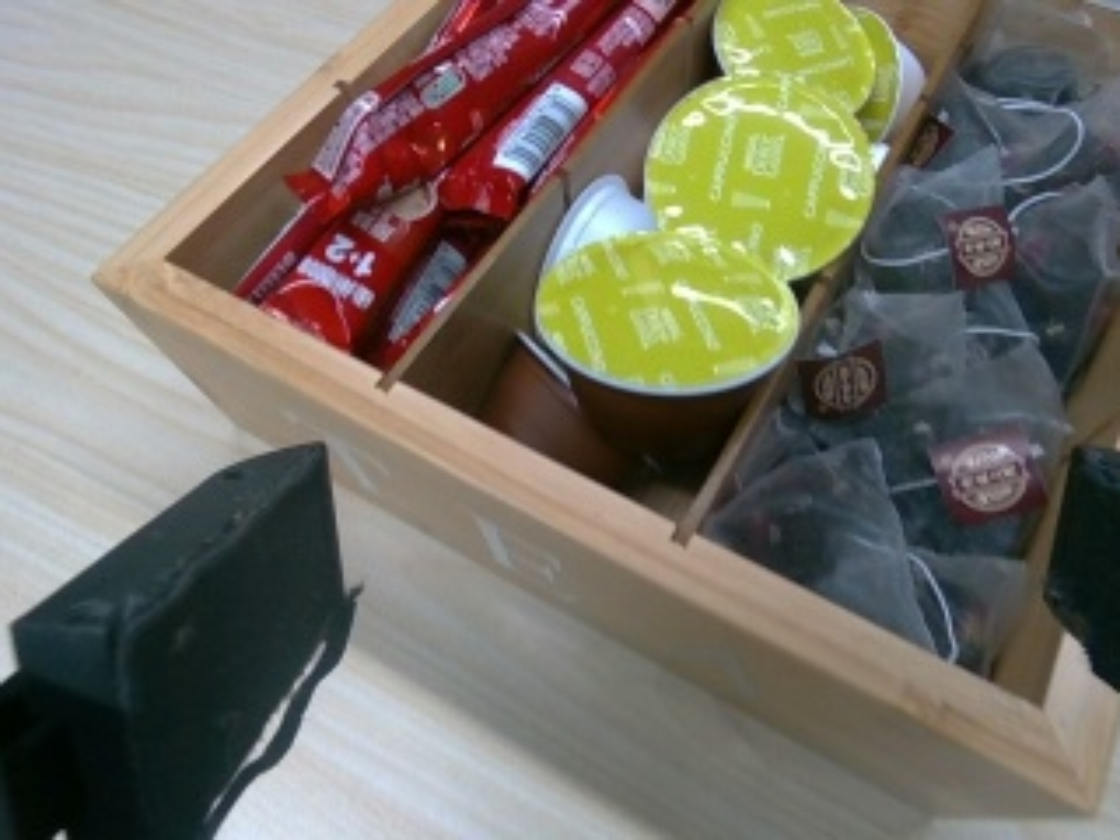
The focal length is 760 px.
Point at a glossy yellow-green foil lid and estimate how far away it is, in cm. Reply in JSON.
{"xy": [666, 313], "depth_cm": 15.1}
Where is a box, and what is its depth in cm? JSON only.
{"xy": [995, 747], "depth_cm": 12.7}
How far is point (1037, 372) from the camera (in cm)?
17.7
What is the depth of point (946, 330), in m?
0.180
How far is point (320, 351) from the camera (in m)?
0.165
